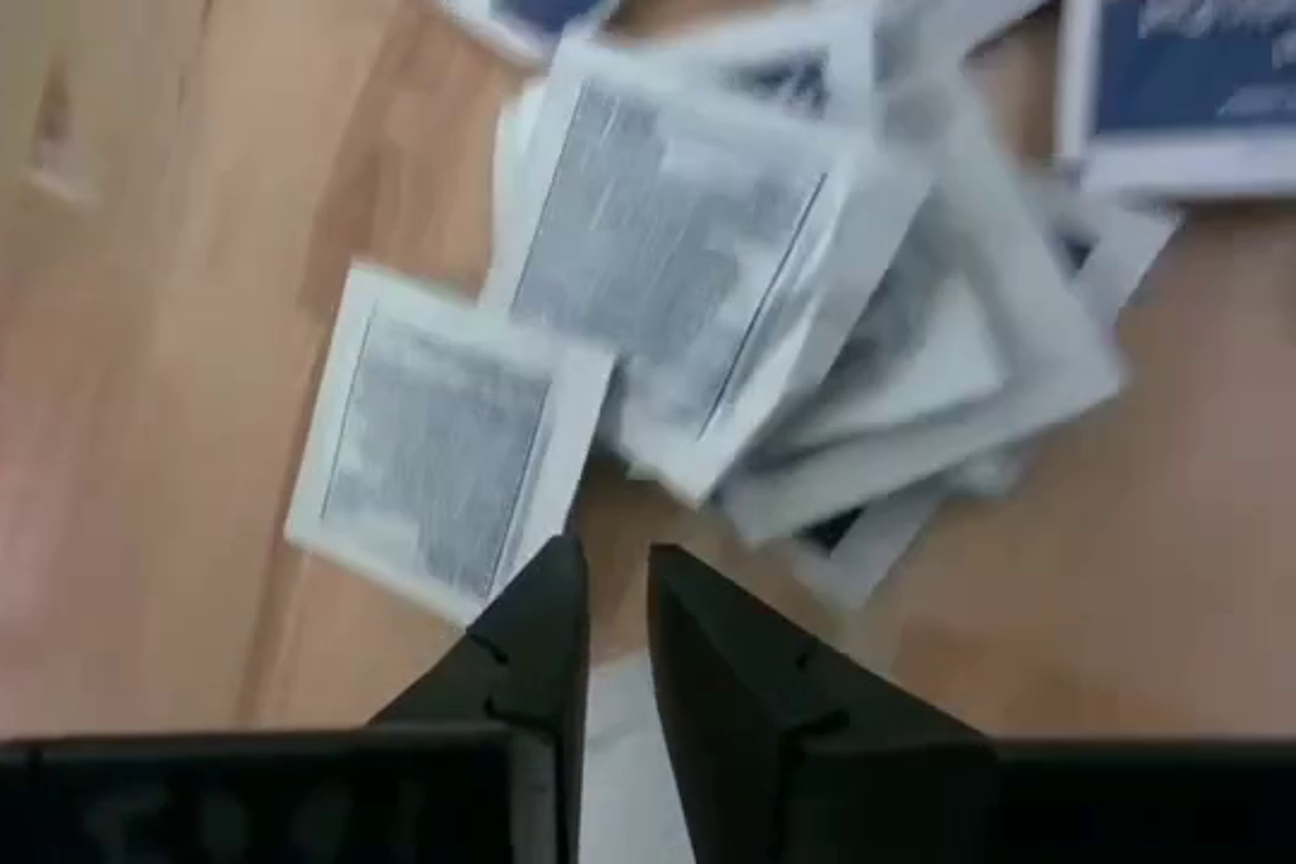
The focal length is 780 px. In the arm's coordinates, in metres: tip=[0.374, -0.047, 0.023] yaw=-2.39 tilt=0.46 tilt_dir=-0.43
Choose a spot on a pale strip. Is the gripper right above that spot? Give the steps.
Pale strip: at (613, 735)
Going straight down, the gripper lands at: (629, 565)
Error right in the image ≈ -0.002 m
Error up in the image ≈ -0.026 m
Image right, in the arm's axes = (cos(yaw), sin(yaw)) = (cos(-2.39), sin(-2.39)) = (-0.731, -0.683)
Image up, in the arm's axes = (-sin(yaw), cos(yaw)) = (0.683, -0.731)
Move = error right · image right + error up · image up = -0.002 · (-0.731, -0.683) + (-0.026) · (0.683, -0.731) = (-0.016, 0.020) m
Target = tip + move = (0.374, -0.047) + (-0.016, 0.020) = (0.358, -0.027) m
Length of the move = √((-0.016)² + 0.020²) = 0.026 m
Lined up (within 0.02 m)? 0.026 ≥ 0.02, so no
